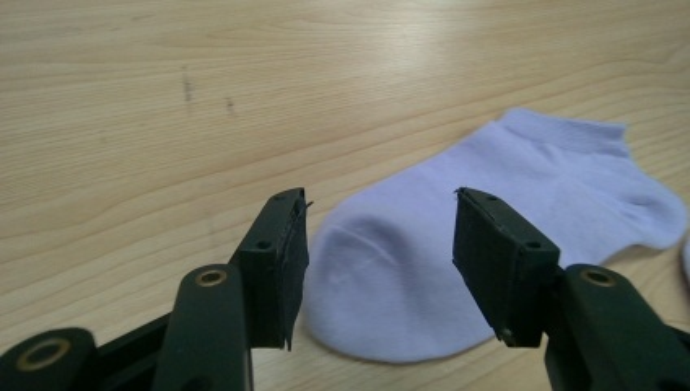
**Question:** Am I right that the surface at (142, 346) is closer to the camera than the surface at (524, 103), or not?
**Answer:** Yes

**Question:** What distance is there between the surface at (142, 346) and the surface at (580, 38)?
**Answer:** The distance is about 12.2 inches.

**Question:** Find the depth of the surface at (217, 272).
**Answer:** That's 2.7 inches.

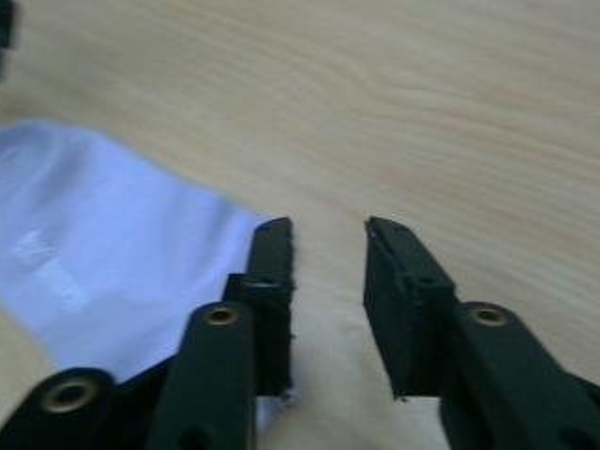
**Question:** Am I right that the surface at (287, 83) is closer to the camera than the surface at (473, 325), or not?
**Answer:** No

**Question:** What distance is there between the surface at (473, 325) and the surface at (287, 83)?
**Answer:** The distance is about 6.9 inches.

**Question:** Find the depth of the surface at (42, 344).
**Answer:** That's 5.9 inches.

